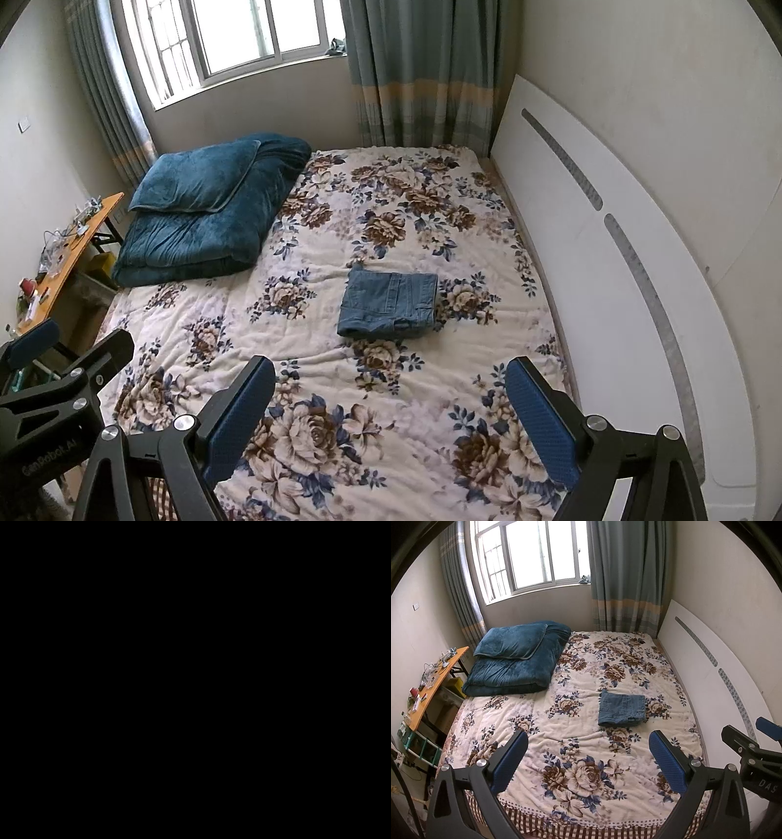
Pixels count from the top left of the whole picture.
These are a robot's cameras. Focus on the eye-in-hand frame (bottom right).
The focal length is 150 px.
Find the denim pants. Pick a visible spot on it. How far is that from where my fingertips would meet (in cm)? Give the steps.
Where the fingertips would meet: pixel (587, 726), depth ≈ 13.1 cm
Denim pants: pixel (621, 708), depth ≈ 84.2 cm
Forward = object depth − fingertip depth = 84.2 − 13.1 = 71.1 cm
Right of the fingertips ≈ 19.7 cm
Down from the fingertips ≈ 8.8 cm
Distance = √(forward² + right² + down²) = √(71.1² + 19.7² + 8.8²) = 74.3 cm
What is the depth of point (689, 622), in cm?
92.8
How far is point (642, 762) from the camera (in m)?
0.661
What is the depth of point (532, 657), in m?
1.048
